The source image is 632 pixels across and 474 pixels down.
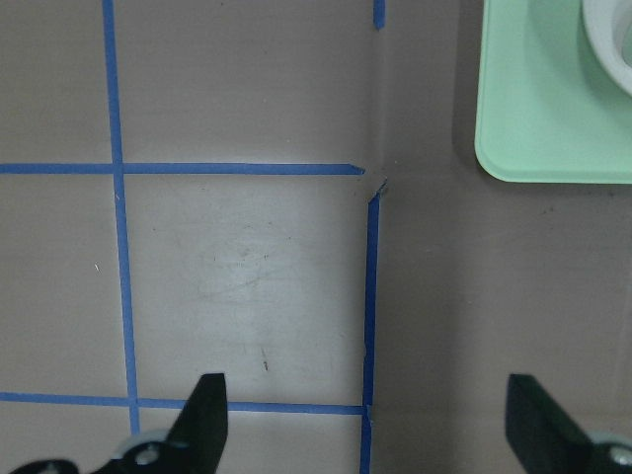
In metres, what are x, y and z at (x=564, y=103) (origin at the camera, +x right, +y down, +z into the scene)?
(0.212, -0.116, 0.397)

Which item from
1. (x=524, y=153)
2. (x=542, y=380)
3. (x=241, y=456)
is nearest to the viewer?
(x=524, y=153)

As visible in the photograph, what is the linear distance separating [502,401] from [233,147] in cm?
35.6

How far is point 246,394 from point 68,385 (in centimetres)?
18.4

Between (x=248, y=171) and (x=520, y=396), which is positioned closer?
(x=520, y=396)

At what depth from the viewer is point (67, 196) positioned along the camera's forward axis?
43.4 centimetres

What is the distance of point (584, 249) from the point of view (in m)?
0.42

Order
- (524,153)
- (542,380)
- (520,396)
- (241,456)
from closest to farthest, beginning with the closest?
(520,396)
(524,153)
(542,380)
(241,456)

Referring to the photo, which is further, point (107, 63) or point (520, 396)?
point (107, 63)

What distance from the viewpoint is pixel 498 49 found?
392 mm

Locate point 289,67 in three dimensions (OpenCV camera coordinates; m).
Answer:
(-0.027, -0.150, 0.406)

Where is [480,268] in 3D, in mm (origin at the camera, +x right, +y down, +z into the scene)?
(150, 30, 427)

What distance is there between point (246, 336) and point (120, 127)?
9.03 inches

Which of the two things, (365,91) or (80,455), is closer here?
(365,91)

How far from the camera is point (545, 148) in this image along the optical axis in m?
0.40

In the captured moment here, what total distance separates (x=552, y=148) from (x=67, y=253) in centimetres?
46.3

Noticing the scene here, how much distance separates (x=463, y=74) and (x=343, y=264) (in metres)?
0.20

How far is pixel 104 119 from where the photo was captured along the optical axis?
1.383 ft

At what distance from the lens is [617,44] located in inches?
15.24

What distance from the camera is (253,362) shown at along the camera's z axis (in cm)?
45.3

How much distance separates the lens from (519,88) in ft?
1.30

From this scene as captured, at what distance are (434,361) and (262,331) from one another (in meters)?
0.17

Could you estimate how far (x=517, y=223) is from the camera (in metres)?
0.42
